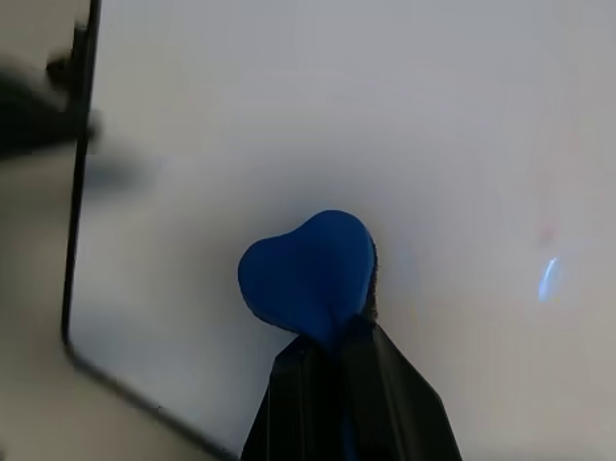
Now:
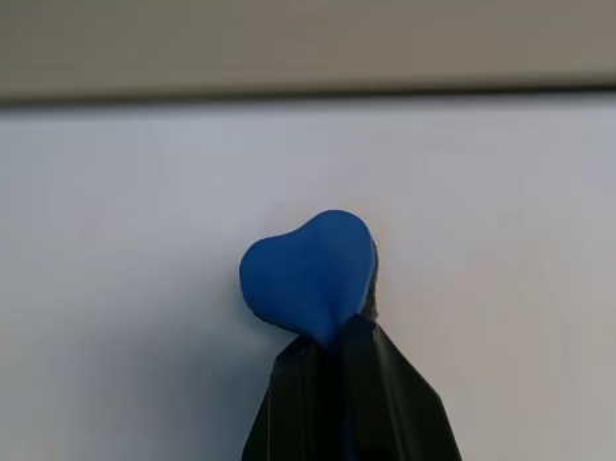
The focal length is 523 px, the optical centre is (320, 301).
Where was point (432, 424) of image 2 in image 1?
on the gripper
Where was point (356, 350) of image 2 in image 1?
on the gripper
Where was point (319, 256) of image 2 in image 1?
moved
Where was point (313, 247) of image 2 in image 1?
moved
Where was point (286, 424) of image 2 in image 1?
on the gripper
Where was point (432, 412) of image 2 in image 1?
on the gripper
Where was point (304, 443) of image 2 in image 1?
on the gripper
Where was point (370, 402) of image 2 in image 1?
on the gripper
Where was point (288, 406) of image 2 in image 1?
on the gripper
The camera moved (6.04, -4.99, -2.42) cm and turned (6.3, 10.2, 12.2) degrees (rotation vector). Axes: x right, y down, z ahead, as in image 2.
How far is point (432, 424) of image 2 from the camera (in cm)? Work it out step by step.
Match in image 1: it moves with the camera, so can't triangulate
Depth by eye ≈ 8.8 cm
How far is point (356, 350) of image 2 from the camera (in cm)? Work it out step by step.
Match in image 1: it moves with the camera, so can't triangulate
Depth by eye ≈ 10.6 cm
